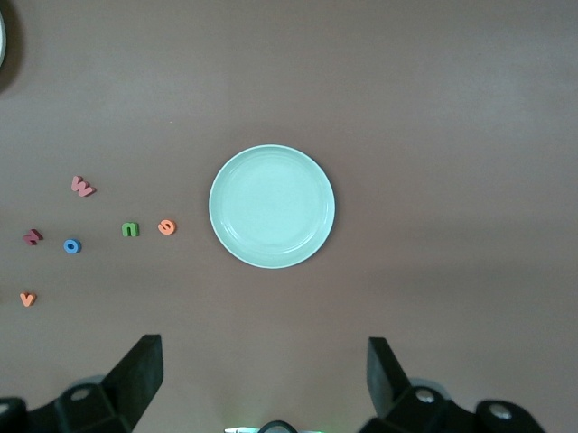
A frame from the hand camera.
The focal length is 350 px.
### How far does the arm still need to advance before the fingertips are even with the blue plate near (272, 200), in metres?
~0.412 metres.

